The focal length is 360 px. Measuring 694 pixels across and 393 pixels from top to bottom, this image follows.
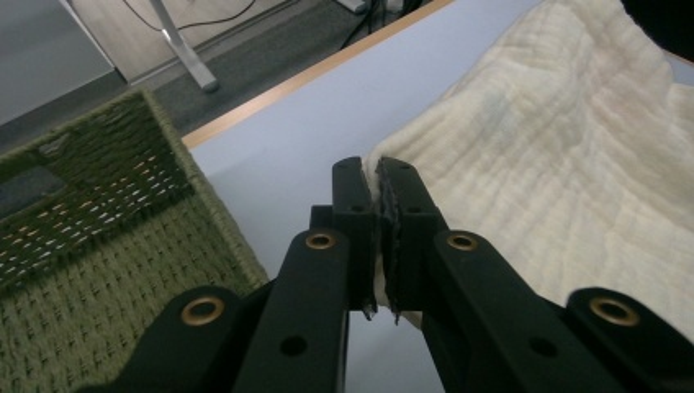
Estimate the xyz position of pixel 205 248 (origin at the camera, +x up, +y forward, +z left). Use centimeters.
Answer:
(-4.6, 31.1, 12.3)

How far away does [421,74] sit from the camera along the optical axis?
1.350ft

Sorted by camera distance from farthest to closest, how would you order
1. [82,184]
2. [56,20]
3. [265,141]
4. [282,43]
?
[282,43], [56,20], [265,141], [82,184]

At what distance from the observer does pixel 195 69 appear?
4.643 feet

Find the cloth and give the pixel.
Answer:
(575, 156)

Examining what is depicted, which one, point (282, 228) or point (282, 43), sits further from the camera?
point (282, 43)

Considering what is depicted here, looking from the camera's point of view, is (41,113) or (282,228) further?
(41,113)

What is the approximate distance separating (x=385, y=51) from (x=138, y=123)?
29.3cm

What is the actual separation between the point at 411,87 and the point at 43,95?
1499mm

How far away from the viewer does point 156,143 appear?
0.298 metres

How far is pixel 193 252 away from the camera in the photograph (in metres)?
0.310

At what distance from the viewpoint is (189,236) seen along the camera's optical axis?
32.0cm

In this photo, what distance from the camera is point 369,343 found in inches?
10.43

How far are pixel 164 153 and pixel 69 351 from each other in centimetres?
17.2

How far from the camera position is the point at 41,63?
1241 millimetres

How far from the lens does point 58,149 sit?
25.5cm

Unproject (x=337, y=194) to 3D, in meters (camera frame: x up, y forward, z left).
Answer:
(0.000, 0.093, 0.002)

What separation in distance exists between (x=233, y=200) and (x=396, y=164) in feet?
0.866
